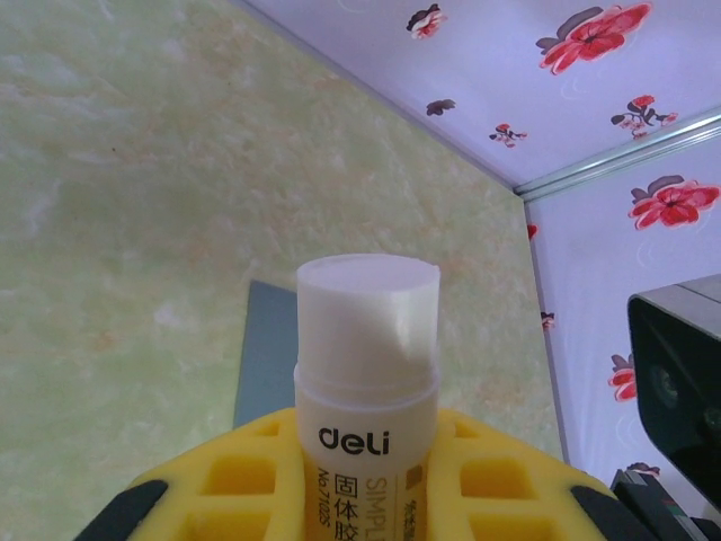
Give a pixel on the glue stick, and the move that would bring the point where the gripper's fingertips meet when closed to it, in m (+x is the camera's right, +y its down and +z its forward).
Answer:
[366,327], offset (0.000, -0.022, -0.033)

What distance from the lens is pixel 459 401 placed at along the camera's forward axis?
0.523 m

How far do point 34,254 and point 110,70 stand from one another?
0.488ft

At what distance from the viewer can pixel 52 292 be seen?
259 mm

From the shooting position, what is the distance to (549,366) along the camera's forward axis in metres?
0.730

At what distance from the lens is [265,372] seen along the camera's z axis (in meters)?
0.348

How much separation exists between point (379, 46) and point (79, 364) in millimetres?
455

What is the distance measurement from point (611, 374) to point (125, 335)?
0.706m

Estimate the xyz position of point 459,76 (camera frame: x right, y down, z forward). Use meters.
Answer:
(0.128, -0.252, 0.572)

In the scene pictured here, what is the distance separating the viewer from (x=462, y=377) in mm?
541

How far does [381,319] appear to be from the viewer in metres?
0.062

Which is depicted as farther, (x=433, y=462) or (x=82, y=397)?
(x=82, y=397)

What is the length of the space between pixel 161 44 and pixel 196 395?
27.7cm

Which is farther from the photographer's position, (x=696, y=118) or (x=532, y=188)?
(x=532, y=188)

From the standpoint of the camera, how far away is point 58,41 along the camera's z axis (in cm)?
29.7

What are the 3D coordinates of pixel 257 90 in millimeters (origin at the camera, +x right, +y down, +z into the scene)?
(-97, -169, 416)

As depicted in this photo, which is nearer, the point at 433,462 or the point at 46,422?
the point at 433,462

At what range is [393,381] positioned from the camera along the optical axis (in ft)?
0.214
